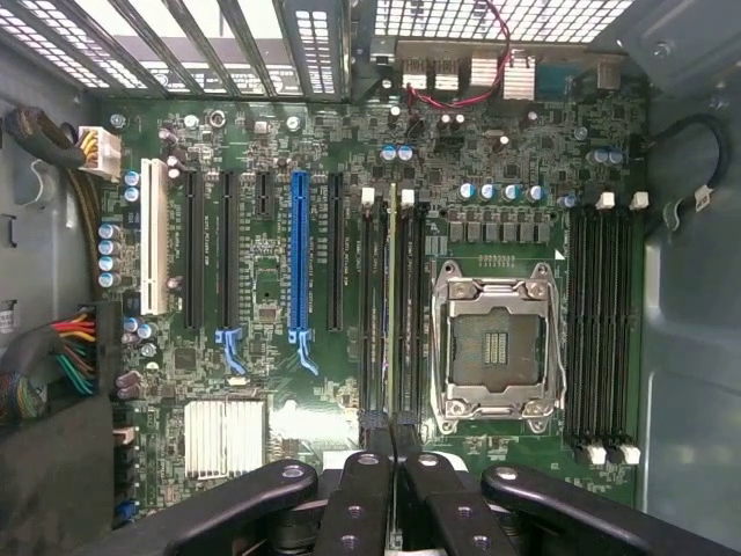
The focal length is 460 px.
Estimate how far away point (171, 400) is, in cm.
26.7
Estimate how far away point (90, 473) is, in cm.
22.3
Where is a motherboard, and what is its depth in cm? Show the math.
Position in the image: (325, 266)
Edges: (123, 303), (641, 292)
Span in the image = sqrt((641 - 123)^2 + (303 - 292)^2) = 518 px
Actual span: about 30.7 cm
Distance from the camera = focal length * actual span / span in the image = 460 * 30.7 / 518 = 27.3 cm
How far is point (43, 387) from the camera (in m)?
0.224
